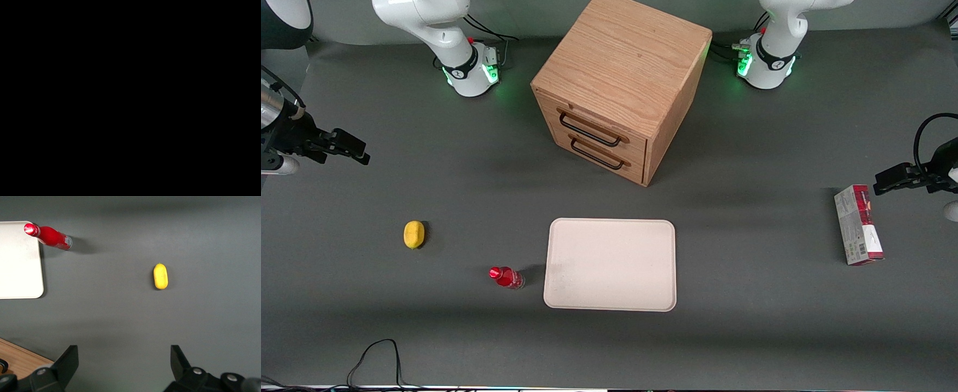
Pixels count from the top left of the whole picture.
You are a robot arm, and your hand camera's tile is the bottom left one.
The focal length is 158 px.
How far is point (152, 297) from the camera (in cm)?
57.1
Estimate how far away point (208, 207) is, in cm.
52.7
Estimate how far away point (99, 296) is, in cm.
57.1
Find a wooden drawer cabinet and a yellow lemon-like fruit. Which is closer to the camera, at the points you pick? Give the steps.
Wooden drawer cabinet: at (20, 359), depth ≈ 57.5 cm
Yellow lemon-like fruit: at (160, 276), depth ≈ 51.8 cm
Compare the depths: 51.8 < 57.5
Closer: yellow lemon-like fruit
